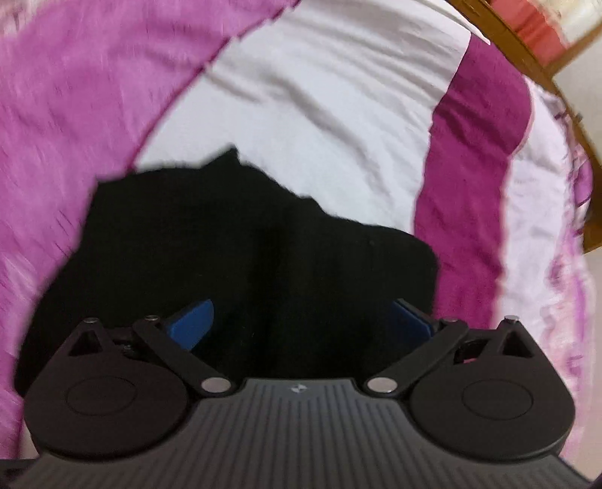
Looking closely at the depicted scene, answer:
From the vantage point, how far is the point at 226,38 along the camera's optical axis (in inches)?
11.23

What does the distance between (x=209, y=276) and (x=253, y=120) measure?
17.3 centimetres

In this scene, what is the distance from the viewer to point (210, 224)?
0.688 feet

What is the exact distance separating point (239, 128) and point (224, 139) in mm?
22

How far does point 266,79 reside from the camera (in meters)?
0.296

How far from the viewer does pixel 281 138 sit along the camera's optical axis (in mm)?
281

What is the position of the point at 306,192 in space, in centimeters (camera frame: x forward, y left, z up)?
(26.9, -0.6, 4.0)

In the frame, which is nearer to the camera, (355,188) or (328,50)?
(355,188)

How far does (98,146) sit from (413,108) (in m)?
0.412

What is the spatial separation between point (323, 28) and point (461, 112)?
26.8cm

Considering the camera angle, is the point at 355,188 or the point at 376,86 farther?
the point at 376,86

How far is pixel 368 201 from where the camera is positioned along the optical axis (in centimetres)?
29.4

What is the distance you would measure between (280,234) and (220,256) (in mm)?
51

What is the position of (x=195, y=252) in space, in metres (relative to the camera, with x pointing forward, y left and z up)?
(0.197, 0.076, -0.013)

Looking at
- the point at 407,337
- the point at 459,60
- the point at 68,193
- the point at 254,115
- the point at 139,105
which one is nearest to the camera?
the point at 407,337

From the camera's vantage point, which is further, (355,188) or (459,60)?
(459,60)

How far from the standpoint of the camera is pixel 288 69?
307mm

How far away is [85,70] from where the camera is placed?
8.45 inches

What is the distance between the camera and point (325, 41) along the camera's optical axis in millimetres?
367

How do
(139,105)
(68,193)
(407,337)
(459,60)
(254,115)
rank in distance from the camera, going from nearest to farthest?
1. (407,337)
2. (68,193)
3. (139,105)
4. (254,115)
5. (459,60)

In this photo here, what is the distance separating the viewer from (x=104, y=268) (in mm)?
165

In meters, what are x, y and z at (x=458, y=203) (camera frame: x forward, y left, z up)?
(0.350, -0.222, 0.043)

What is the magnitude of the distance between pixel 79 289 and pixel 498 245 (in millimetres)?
506
